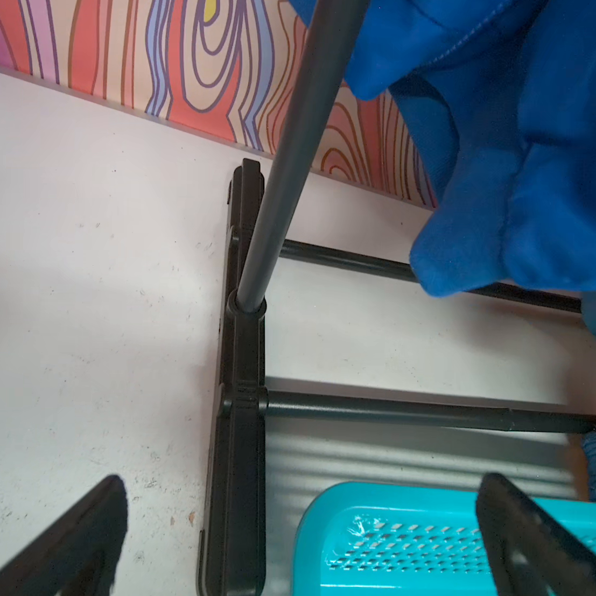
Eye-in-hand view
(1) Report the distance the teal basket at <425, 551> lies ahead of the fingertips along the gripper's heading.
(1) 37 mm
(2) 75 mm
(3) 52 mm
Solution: (2) 75 mm
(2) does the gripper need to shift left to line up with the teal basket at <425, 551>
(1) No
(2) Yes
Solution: (1) No
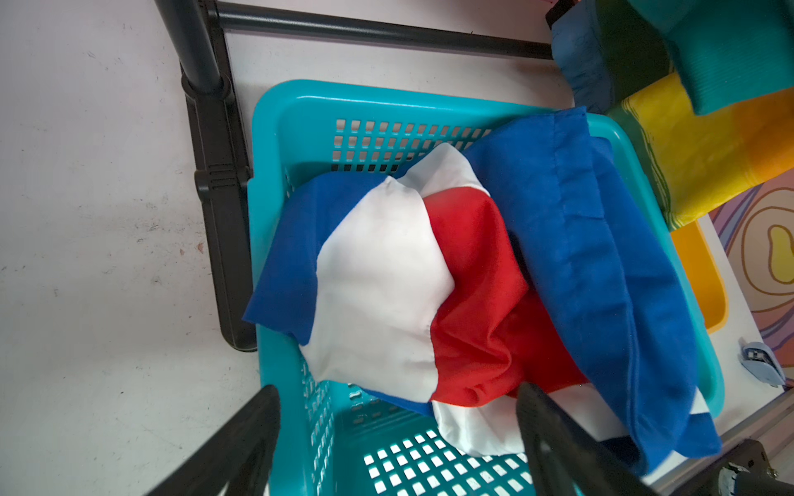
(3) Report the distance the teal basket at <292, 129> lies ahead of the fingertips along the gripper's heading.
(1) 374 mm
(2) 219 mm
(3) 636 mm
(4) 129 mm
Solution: (4) 129 mm
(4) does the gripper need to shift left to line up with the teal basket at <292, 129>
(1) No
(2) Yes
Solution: (2) Yes
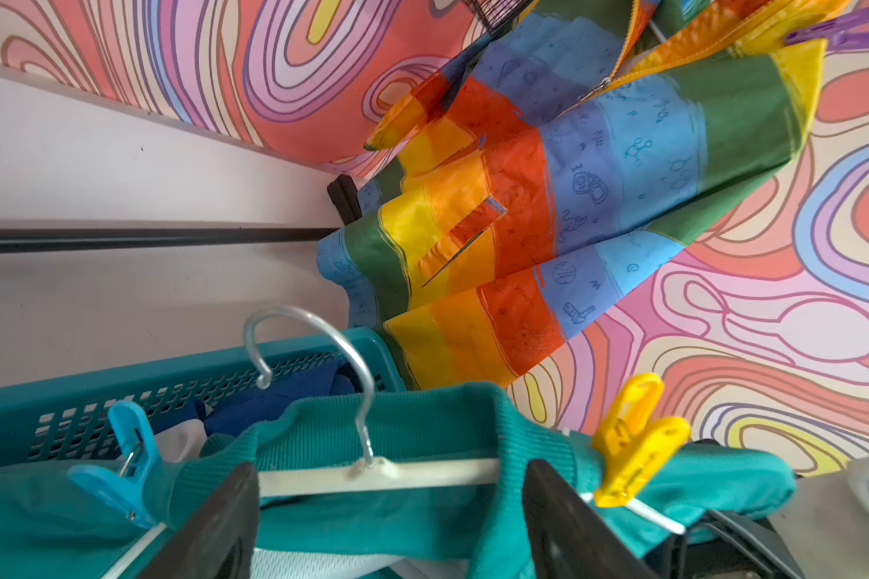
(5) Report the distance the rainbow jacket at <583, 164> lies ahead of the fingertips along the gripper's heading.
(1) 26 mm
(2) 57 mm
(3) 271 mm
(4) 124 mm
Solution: (3) 271 mm
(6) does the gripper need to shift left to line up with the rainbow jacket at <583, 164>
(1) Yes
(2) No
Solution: (2) No
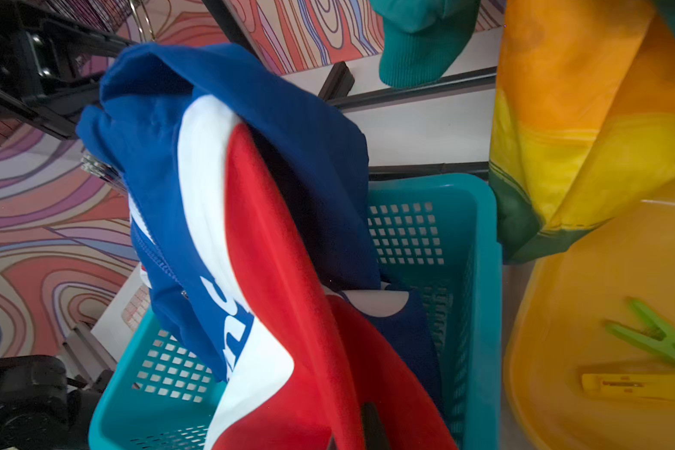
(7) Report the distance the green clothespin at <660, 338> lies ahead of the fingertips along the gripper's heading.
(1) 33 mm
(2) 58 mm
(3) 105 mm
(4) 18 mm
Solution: (3) 105 mm
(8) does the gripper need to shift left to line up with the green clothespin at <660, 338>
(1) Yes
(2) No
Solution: (2) No
